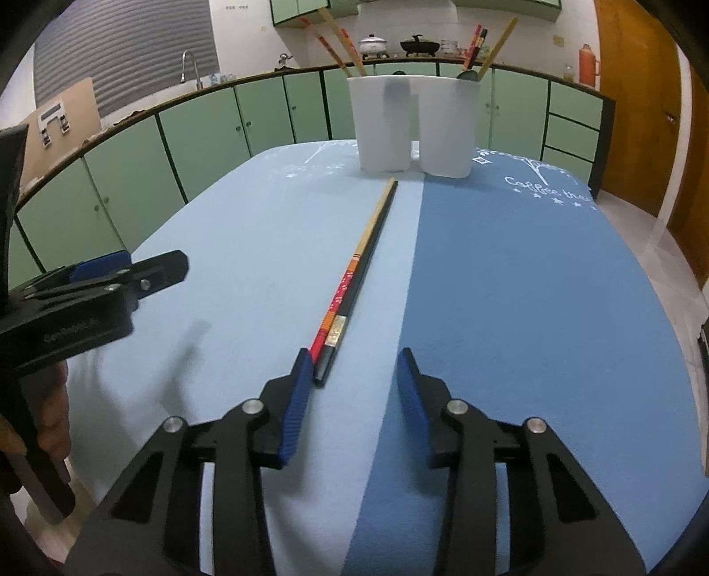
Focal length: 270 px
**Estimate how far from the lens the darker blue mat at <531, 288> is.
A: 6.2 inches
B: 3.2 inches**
A

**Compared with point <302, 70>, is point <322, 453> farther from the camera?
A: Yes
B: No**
B

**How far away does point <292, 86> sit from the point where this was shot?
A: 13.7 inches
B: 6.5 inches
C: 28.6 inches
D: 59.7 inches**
D

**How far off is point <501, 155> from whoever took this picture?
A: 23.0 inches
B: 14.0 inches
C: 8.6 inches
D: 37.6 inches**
B

